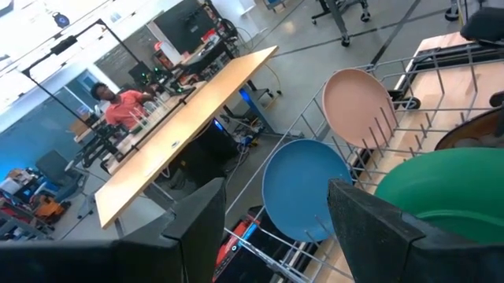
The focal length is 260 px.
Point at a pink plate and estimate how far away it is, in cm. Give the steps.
Location: (356, 95)
Edge pixels: (329, 79), (388, 138)
Apparent span = √((388 - 329)² + (138 - 79)²) = 83 px
Real span ≈ 19.5 cm
Distance = focal length · real span / apparent span = 260 · 19.5 / 83 = 61.1 cm
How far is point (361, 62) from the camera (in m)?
2.67
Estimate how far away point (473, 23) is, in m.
0.25
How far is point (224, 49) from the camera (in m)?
2.93
